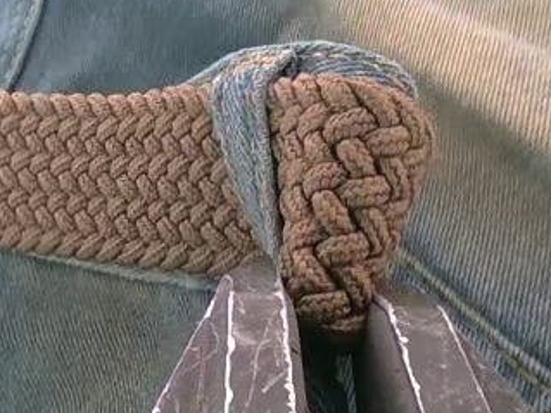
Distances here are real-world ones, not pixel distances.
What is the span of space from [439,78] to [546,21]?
2.7 centimetres

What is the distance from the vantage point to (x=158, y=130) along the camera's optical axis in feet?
0.408

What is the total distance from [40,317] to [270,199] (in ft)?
0.237

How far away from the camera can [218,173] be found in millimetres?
117

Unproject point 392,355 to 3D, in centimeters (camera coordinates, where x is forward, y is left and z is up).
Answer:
(7.2, -1.2, -1.6)

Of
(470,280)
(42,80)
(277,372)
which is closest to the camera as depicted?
(277,372)

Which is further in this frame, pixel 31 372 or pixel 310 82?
pixel 31 372

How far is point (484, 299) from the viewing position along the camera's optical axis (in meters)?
0.121

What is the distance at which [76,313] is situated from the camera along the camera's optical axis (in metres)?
0.140

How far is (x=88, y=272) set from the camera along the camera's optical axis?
14.0cm

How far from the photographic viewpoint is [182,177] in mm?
121

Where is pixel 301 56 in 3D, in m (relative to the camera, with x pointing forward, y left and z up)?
(0.106, -0.004, 0.023)

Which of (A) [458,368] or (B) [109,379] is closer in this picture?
(A) [458,368]

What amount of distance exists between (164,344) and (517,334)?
0.065 meters

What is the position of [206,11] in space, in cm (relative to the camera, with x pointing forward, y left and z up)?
(17.4, 1.8, 5.0)

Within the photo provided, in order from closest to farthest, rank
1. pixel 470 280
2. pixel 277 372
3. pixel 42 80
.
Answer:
pixel 277 372
pixel 470 280
pixel 42 80

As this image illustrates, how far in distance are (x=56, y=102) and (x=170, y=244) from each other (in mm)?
40

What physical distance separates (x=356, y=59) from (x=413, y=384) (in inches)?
2.14

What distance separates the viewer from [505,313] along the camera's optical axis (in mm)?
119

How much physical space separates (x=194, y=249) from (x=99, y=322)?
3.2 centimetres

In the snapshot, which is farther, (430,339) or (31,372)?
(31,372)

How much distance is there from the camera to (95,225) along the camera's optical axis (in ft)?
0.426

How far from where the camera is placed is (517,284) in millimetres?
120
